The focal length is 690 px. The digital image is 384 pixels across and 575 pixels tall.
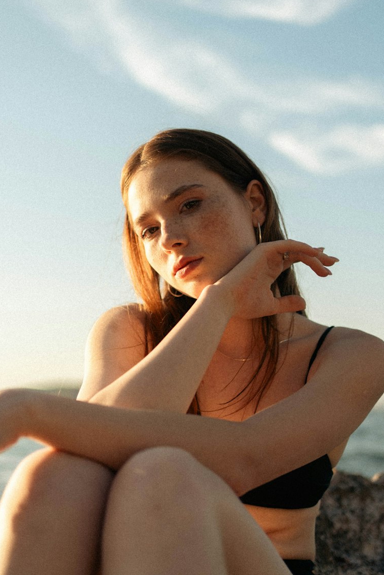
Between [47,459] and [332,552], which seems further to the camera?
[332,552]

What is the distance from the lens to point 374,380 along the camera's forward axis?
8.63ft

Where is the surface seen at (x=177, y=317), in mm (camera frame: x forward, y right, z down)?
(3515, -72, 153)

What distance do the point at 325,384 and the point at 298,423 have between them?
24cm

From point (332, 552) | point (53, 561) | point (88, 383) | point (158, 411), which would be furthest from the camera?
point (332, 552)

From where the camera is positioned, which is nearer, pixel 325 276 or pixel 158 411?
pixel 158 411

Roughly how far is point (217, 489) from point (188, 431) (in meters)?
0.31

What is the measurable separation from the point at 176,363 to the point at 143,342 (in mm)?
1002

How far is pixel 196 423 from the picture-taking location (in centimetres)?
216

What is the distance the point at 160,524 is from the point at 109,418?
417 millimetres

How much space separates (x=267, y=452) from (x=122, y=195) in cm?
177

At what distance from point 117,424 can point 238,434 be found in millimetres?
407

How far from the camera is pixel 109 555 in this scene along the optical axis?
1.77m

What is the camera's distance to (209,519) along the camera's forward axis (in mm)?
1753

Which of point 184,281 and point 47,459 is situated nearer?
point 47,459

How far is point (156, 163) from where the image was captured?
3239mm

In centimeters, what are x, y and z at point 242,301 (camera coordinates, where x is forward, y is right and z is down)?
(294, 21, 6)

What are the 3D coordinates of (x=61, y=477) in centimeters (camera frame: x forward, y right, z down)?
(189, -36, 52)

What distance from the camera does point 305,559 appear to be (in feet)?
9.35

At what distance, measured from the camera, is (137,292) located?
12.2ft

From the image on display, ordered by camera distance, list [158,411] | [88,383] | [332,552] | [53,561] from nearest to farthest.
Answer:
[53,561] → [158,411] → [88,383] → [332,552]

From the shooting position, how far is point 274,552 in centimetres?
195

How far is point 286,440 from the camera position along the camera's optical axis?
2311 mm
